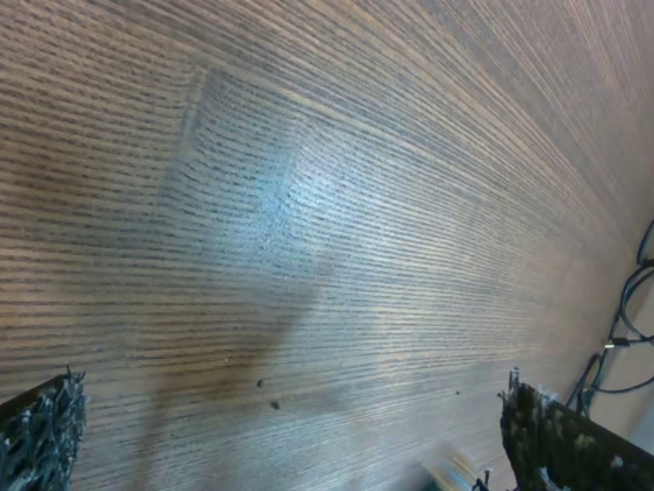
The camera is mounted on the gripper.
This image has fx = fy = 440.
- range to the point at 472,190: 224 mm
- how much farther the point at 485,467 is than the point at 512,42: 246 mm
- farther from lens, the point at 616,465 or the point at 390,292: The point at 390,292
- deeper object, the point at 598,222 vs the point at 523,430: The point at 598,222
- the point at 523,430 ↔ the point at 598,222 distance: 389 mm
